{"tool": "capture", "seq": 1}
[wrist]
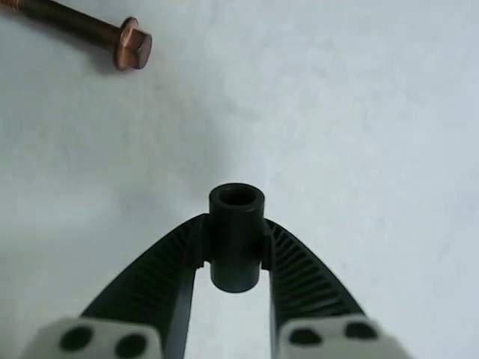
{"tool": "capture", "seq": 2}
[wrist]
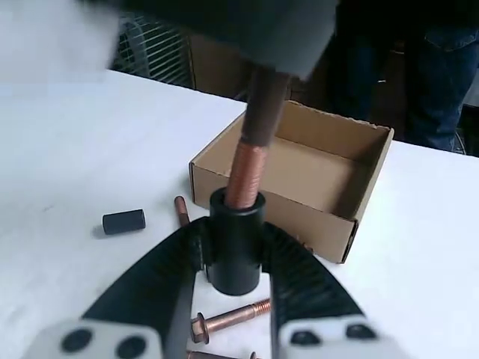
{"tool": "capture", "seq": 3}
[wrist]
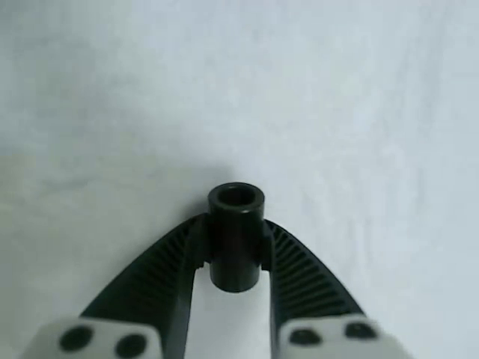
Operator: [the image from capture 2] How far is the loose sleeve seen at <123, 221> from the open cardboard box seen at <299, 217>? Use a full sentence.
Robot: The open cardboard box seen at <299, 217> lies at a distance from the loose sleeve seen at <123, 221> of about 6.0 inches.
